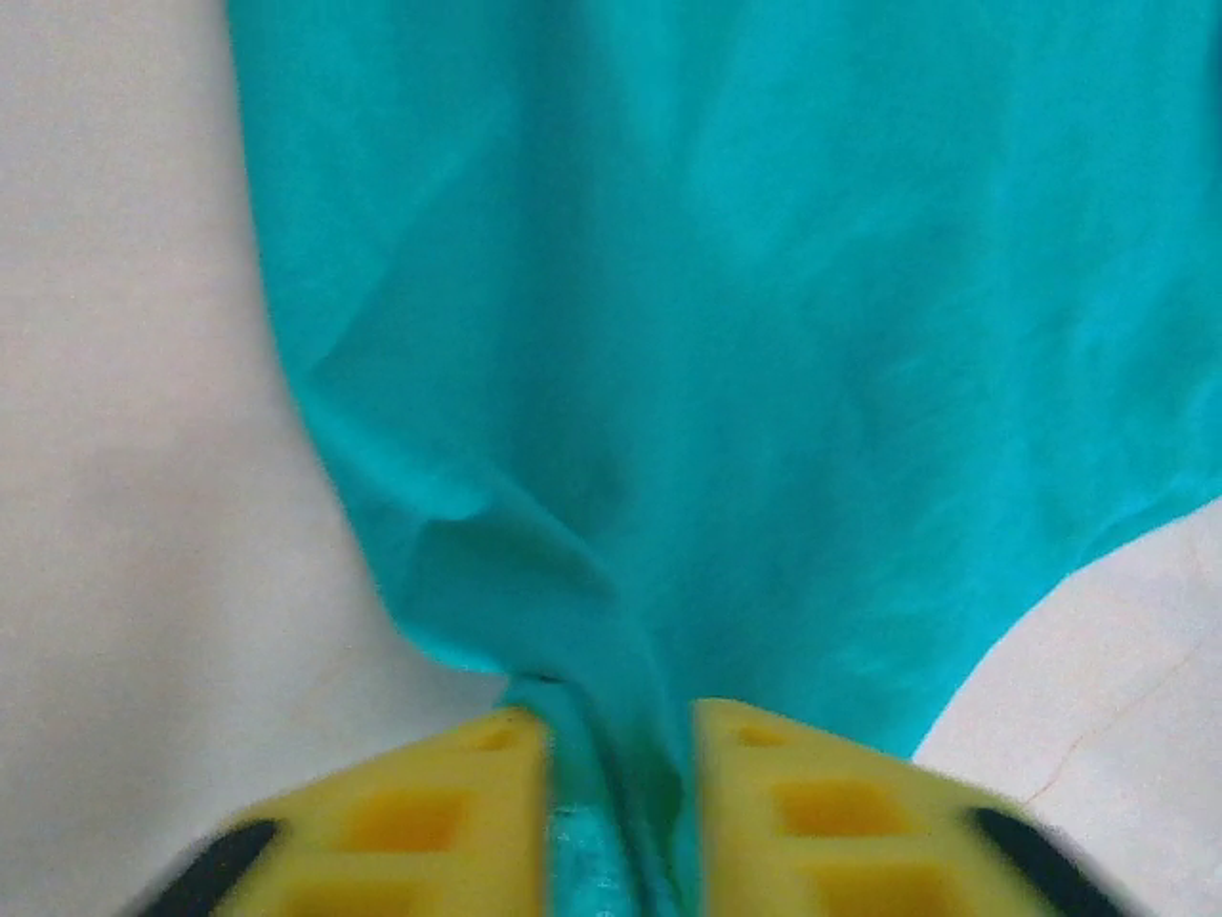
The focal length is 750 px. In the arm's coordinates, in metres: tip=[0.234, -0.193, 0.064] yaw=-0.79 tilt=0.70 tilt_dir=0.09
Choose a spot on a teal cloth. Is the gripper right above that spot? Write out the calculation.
Teal cloth: at (736, 342)
Where the gripper would land: (596, 721)
Gap right in the picture ~ 0.051 m
Gap up in the picture ~ 0.064 m
Picture right, in the arm's axes = (cos(yaw), sin(yaw)) = (cos(-0.79), sin(-0.79)) = (0.704, -0.710)
Picture up, in the arm's axes = (-sin(yaw), cos(yaw)) = (0.710, 0.704)
Move = gap right * picture right + gap up * picture up = 0.051 * (0.704, -0.710) + 0.064 * (0.710, 0.704) = (0.081, 0.009) m
New position = tip + move = (0.234, -0.193) + (0.081, 0.009) = (0.315, -0.184) m
Length of the move = sqrt(0.081**2 + 0.009**2) = 0.081 m
Lined up (within 0.02 m)? 0.081 >= 0.02, so no
